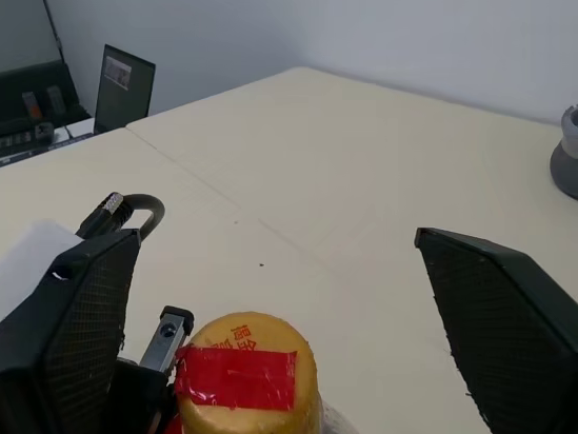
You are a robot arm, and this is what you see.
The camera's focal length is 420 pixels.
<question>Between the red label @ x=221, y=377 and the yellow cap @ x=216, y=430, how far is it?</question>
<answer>It's about 1.1 cm.</answer>
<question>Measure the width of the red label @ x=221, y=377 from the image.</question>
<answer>Just about 1.2 cm.</answer>
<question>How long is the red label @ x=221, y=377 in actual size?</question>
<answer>Looks like 2.6 cm.</answer>
